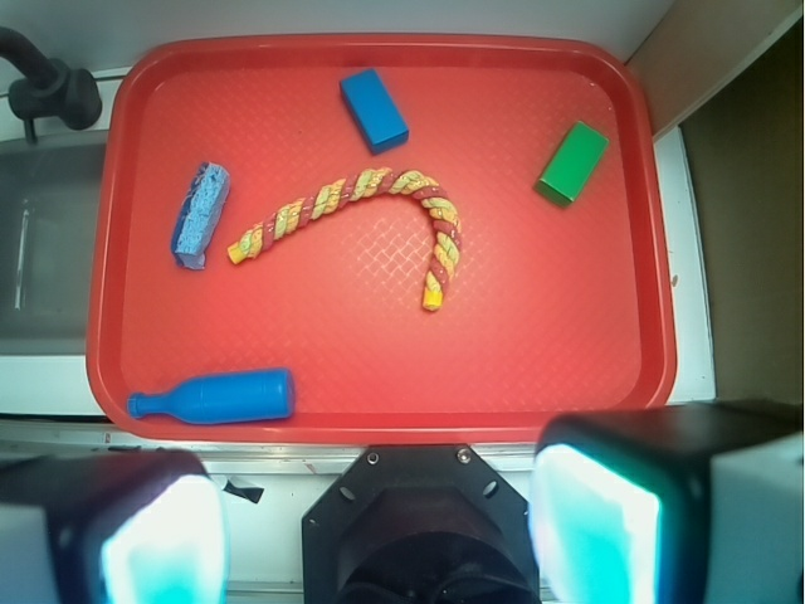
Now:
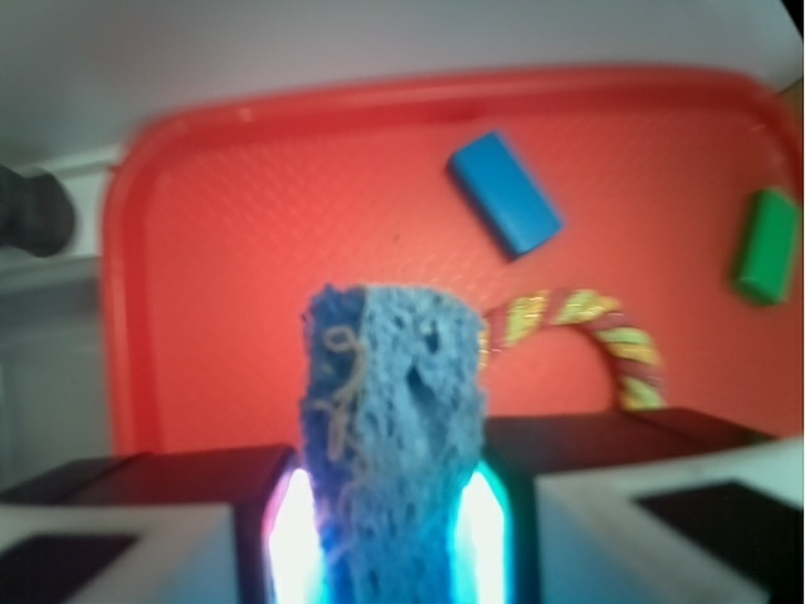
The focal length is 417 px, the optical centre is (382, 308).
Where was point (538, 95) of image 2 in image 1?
[408, 49]
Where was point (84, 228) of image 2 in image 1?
[105, 113]
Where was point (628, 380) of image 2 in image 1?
[439, 234]
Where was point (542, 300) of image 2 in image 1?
[384, 175]
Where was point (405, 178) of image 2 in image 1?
[313, 96]
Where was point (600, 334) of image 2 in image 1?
[424, 201]
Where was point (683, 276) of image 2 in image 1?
[500, 178]
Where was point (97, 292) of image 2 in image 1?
[106, 154]
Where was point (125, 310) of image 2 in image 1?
[121, 159]
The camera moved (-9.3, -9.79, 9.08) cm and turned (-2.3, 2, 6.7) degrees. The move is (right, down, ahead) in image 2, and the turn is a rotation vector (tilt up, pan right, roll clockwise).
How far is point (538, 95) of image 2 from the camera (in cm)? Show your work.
Match in image 1: (408, 49)
Lens distortion: small
With the camera's turn undone = (408, 49) rotated by (2.3, -2, -6.7) degrees = (362, 25)
Disparity in x = 362 − 538 = -176 px
Pixels from centre = 362 − 382 = -20 px
Depth = (focal length × move right − pixels from centre × move ahead) / disparity = (417 × (-9.3) − (-20) × 9.08) / (-176) = (-3878.1 − (-181.6)) / (-176) = -3696.5 / (-176) = 21.0 cm
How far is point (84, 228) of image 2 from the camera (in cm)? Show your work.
Match in image 1: (105, 113)
Lens distortion: too large to triangulate
Estimated depth ≈ 20.8 cm
